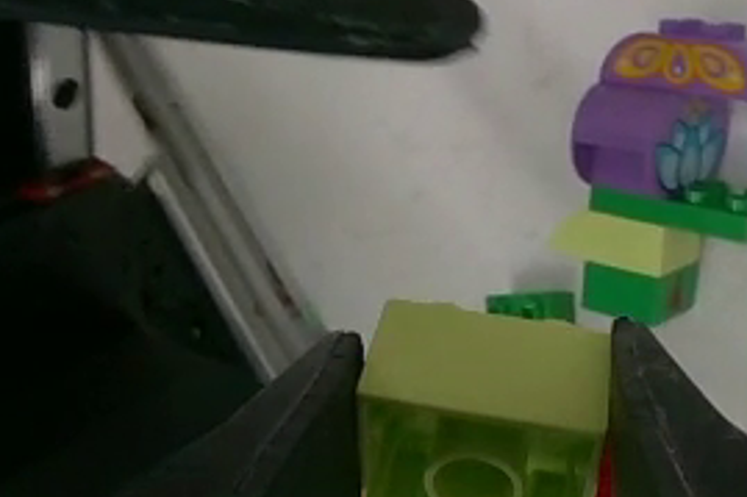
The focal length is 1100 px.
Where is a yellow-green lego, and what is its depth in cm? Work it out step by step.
Location: (606, 240)
Opposite edges: (559, 229), (698, 260)
Span in the image = √((698 − 559)² + (260 − 229)²) = 142 px
Actual span ≈ 5.2 cm
Depth = focal length × actual span ÷ span in the image = 1100 × 5.2 ÷ 142 = 40.3 cm
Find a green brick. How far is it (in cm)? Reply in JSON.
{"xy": [717, 212], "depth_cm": 37.9}
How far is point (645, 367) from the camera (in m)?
0.122
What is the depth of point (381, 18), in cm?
15.0
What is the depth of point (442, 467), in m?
0.144
